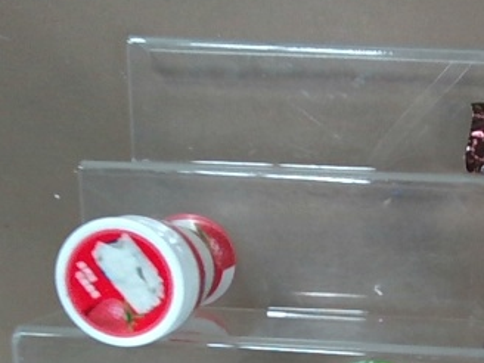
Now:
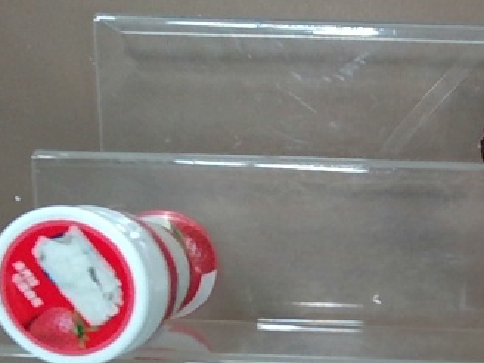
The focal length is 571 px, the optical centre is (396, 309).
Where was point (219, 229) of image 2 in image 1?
[237, 230]
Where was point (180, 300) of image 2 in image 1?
[206, 291]
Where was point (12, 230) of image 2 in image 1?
[76, 237]
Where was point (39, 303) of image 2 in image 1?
[96, 295]
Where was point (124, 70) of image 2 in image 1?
[152, 84]
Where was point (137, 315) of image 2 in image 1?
[175, 305]
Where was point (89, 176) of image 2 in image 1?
[127, 184]
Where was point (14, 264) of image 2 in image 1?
[77, 264]
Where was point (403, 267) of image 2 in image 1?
[395, 264]
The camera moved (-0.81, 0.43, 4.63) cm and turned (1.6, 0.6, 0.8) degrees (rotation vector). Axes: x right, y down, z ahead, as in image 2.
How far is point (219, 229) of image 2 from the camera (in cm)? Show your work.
Same point in image 1: (237, 230)
Lens distortion: small
With the camera's turn undone = (237, 230) rotated by (-1.6, -0.6, -0.8) degrees = (230, 248)
Shift in y = 248 - 229 = 19 px
Pixels from centre = 248 - 309 = -61 px
Depth = (focal length * move down - pixels from centre * move ahead) / shift = (571 * 0.43 - (-61) * 4.63) / 19 = (245.53 - (-282.43)) / 19 = 527.96 / 19 = 27.8 cm
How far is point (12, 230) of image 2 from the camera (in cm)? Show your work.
Same point in image 1: (76, 237)
Lens distortion: too large to triangulate
Depth by eye ~ 18.4 cm
